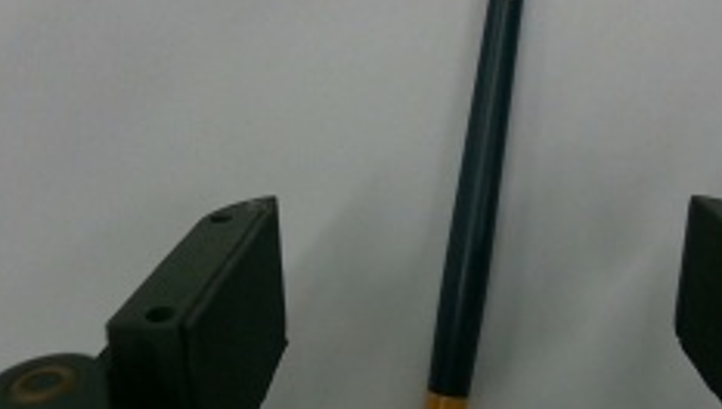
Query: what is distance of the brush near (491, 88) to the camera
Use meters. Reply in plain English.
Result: The camera sees the brush near (491, 88) at a depth of 0.121 m.
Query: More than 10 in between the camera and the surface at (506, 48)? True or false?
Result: false
